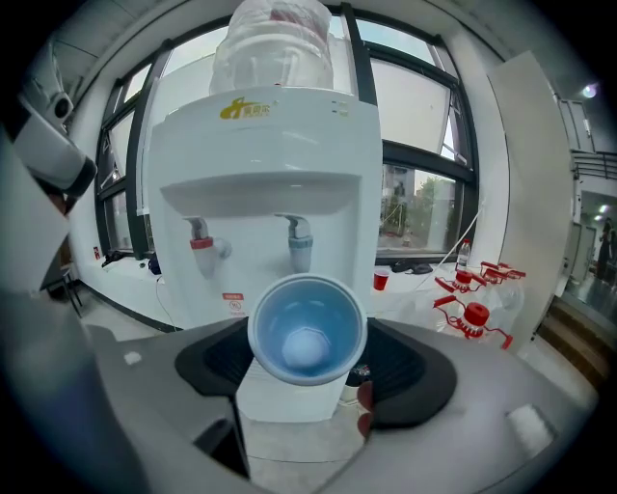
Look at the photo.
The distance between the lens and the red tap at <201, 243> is 12.4 cm.
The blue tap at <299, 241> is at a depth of 13.4 cm.
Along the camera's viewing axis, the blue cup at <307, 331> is 9.5 cm out.
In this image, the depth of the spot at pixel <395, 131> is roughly 77.7 cm.
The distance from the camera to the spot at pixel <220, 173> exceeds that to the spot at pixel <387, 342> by 6.5 cm.
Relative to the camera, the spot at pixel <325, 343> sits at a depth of 8.9 cm.
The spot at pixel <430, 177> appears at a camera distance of 86.1 cm.
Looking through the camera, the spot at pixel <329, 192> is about 15.6 cm away.
